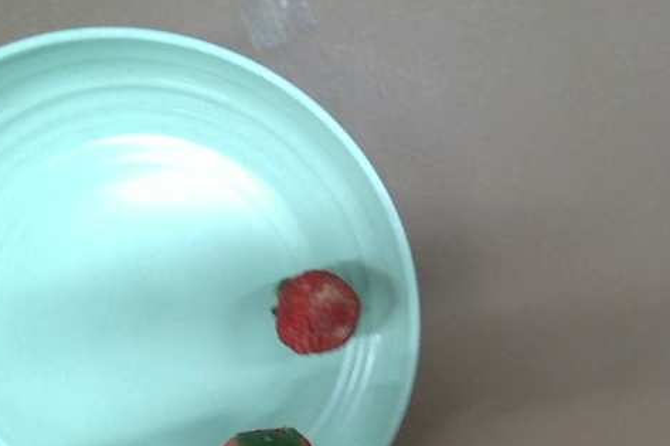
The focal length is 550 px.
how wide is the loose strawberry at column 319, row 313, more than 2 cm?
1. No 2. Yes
2

